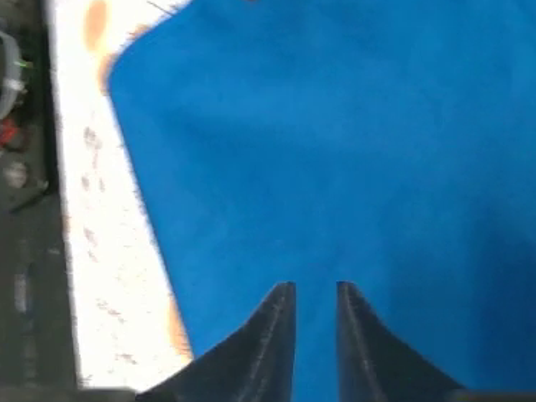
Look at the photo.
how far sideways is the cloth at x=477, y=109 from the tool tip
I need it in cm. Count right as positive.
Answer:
5.8
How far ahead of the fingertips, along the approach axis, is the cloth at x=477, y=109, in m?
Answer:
0.080
